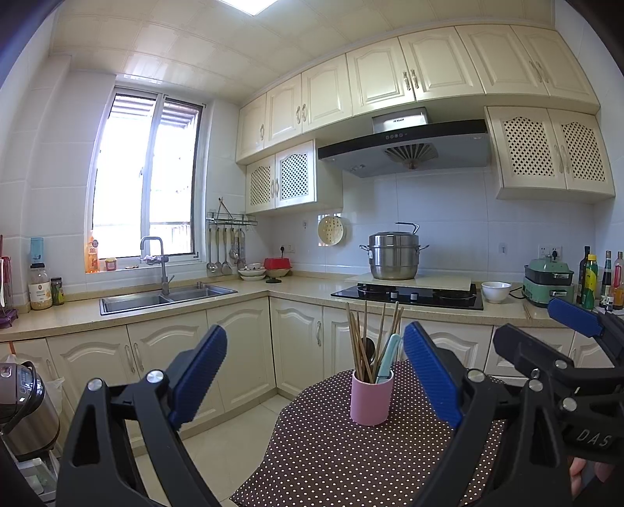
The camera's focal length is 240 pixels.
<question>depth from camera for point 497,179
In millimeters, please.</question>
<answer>836 millimeters.</answer>
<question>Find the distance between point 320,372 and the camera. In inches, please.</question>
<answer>47.0 inches.</answer>
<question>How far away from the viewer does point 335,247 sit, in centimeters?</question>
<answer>173.4 centimeters.</answer>
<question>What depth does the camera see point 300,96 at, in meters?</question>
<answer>1.302 meters.</answer>
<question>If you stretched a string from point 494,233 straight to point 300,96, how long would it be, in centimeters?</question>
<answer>144.5 centimeters.</answer>
